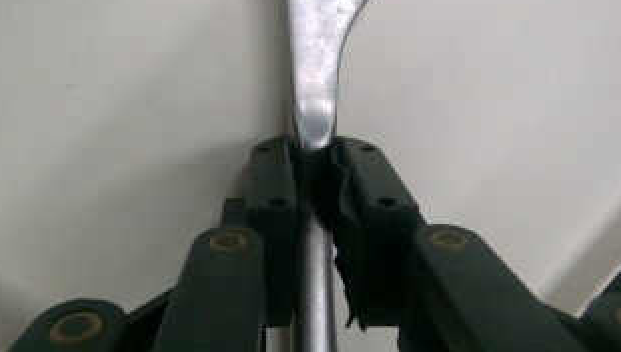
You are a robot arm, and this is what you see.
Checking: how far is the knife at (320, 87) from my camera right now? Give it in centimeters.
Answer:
9.7 cm.
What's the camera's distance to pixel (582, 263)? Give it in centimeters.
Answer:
Maybe 15.8 cm.
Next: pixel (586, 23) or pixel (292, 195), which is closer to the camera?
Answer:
Should be pixel (292, 195).
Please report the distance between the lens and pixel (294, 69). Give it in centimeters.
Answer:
The depth is 9.6 cm.
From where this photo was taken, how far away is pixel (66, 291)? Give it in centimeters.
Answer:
I'd say 9.4 cm.
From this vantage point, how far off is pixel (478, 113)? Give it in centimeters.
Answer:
13.1 cm.
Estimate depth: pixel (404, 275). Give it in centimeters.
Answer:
7.9 cm.
